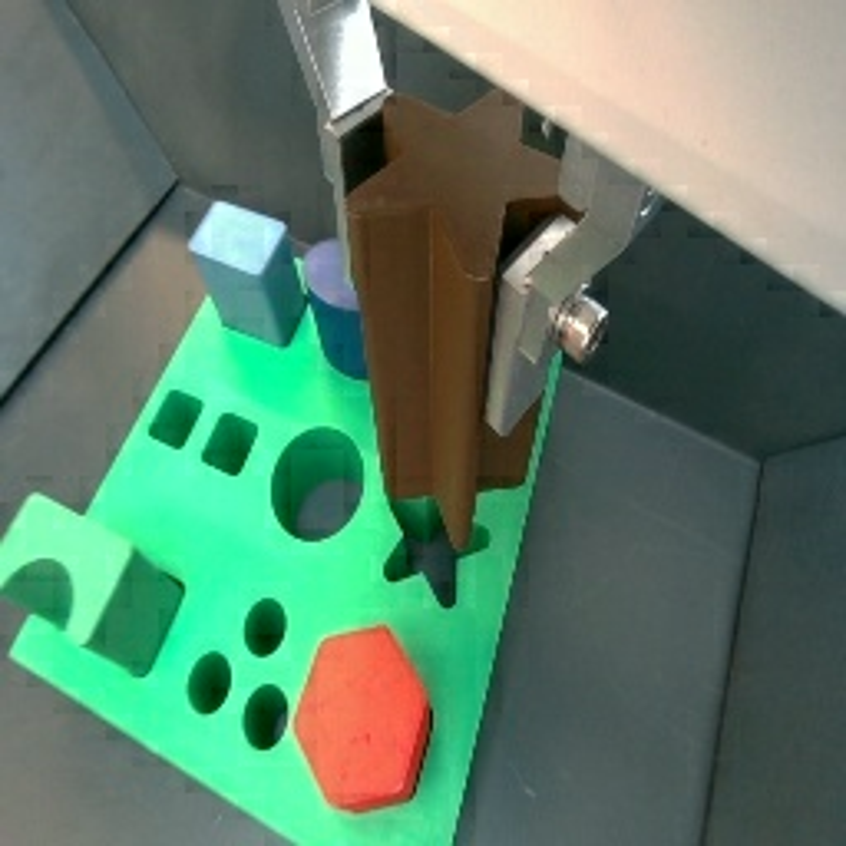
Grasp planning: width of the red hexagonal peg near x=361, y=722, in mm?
48 millimeters.
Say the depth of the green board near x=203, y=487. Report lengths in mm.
291 millimeters.
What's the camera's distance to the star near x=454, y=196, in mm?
120 millimeters.
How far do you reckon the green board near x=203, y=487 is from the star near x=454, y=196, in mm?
224 millimeters.
